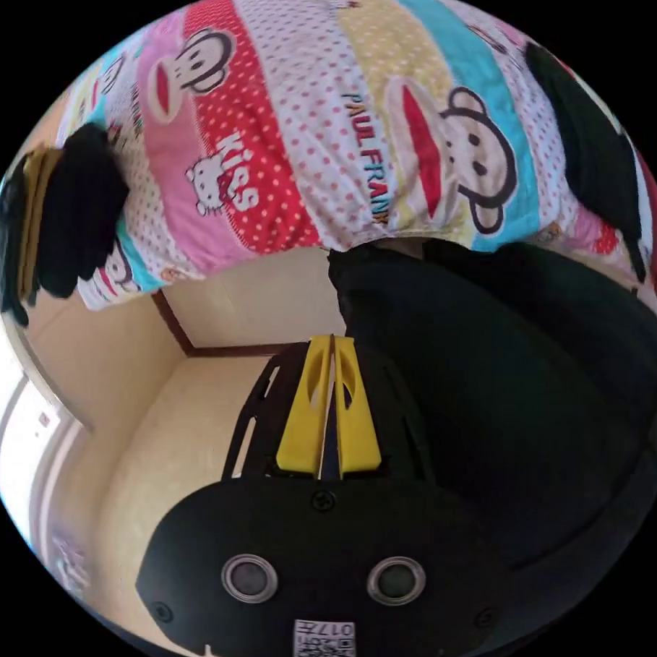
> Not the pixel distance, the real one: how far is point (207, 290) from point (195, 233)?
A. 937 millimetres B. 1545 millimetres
A. 937 millimetres
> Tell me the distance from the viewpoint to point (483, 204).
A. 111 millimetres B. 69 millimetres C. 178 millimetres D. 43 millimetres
C. 178 millimetres
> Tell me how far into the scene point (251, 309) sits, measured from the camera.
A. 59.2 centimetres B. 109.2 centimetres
B. 109.2 centimetres
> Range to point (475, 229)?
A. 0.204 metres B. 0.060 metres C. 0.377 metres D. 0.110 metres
A. 0.204 metres
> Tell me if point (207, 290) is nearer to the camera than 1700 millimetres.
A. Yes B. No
A. Yes
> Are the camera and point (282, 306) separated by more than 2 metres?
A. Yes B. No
B. No
